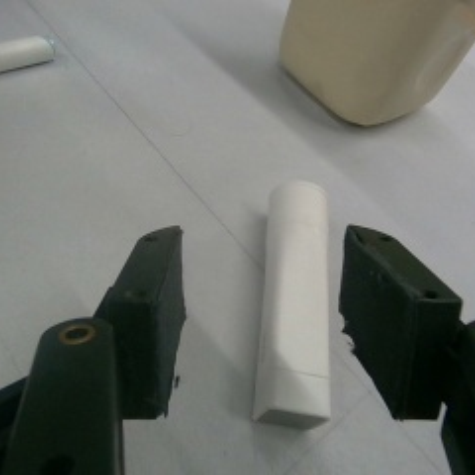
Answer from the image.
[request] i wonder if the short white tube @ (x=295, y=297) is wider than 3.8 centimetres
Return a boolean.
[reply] false
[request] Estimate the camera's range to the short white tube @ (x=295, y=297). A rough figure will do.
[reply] The distance from the camera to the short white tube @ (x=295, y=297) is 0.14 metres.
